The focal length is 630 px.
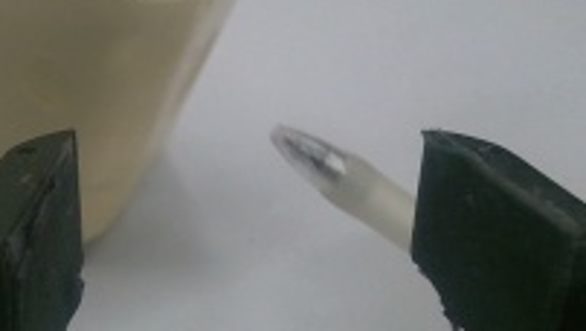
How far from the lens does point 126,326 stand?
193 mm

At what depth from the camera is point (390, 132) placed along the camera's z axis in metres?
0.309

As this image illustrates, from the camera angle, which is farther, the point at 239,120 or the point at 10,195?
the point at 239,120

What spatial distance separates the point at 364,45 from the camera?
0.345 metres

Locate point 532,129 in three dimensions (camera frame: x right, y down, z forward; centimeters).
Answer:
(12.6, -1.9, 36.5)

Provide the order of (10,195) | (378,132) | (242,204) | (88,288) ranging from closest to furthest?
1. (10,195)
2. (88,288)
3. (242,204)
4. (378,132)

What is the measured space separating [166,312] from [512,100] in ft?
0.819

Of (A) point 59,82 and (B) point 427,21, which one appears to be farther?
(B) point 427,21

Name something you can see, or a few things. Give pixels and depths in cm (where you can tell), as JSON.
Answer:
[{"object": "pen", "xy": [340, 178]}, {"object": "cream cup", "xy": [65, 7], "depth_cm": 12.2}]

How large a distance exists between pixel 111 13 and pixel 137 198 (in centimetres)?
11.3

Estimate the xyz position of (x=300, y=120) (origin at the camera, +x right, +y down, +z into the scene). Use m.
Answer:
(0.002, -0.020, 0.287)

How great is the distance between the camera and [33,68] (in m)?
0.135

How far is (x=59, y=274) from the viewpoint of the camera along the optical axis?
0.085 meters

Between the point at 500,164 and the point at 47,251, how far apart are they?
2.50 inches

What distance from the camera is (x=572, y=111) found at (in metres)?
0.395

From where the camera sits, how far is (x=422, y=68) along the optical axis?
1.164 feet

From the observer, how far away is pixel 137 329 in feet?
0.636

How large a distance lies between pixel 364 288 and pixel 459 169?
155 millimetres
